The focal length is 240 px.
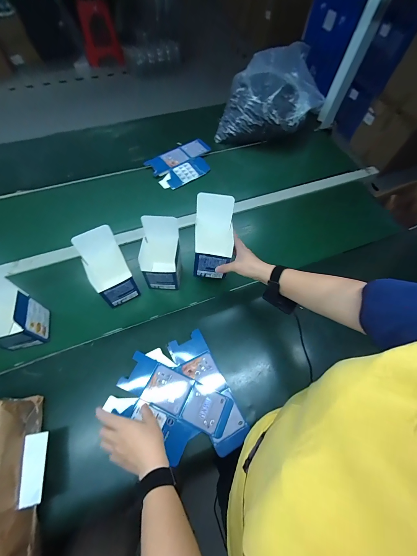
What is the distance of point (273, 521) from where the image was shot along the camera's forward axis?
0.18 meters

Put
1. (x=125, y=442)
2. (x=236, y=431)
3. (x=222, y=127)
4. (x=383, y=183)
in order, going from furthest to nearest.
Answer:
1. (x=383, y=183)
2. (x=222, y=127)
3. (x=236, y=431)
4. (x=125, y=442)

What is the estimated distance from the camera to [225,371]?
55.8 cm

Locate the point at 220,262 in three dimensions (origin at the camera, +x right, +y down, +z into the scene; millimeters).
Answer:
(28, -35, 553)

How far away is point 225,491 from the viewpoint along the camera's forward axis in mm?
581

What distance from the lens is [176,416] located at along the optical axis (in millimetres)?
495

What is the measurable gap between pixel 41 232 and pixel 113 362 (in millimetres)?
534

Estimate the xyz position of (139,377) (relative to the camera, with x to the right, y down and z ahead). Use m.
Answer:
(-0.147, 0.214, 0.519)

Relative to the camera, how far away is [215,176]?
0.85 m

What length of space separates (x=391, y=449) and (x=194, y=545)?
273 mm

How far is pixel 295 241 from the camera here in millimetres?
1008

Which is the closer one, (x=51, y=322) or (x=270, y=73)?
(x=51, y=322)

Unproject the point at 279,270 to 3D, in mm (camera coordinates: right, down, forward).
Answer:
(147, -16, 502)

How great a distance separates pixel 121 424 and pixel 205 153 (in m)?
0.84

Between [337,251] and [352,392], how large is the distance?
973 mm

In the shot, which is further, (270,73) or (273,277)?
(270,73)

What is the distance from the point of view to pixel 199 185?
0.83 m

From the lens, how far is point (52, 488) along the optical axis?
1.412 ft

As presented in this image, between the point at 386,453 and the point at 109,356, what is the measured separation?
535 mm

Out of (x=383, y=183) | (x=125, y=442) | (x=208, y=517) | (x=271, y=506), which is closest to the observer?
(x=271, y=506)

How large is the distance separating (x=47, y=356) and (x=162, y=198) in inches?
22.24

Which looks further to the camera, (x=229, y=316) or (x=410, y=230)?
(x=410, y=230)

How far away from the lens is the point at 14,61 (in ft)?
6.09
